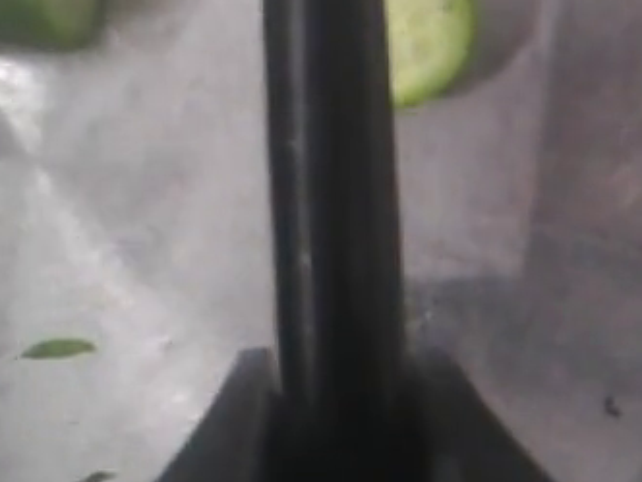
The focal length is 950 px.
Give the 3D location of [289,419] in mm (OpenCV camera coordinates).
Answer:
(-3, 19, 104)

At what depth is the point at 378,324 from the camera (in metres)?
0.103

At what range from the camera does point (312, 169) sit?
0.103m

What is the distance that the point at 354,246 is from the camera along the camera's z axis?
103 millimetres

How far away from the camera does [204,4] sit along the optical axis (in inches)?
6.04

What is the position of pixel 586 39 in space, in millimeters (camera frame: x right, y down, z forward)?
(43, -33, 154)

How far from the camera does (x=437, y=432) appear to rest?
97 millimetres

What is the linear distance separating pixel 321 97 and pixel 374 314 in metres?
0.024

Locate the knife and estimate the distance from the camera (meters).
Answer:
[327,93], 0.104 meters

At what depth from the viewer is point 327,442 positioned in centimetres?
10.1

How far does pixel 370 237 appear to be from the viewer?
0.340ft

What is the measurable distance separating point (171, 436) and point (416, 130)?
0.064 metres

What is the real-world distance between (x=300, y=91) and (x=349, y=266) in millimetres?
20

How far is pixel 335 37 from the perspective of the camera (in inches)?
4.13
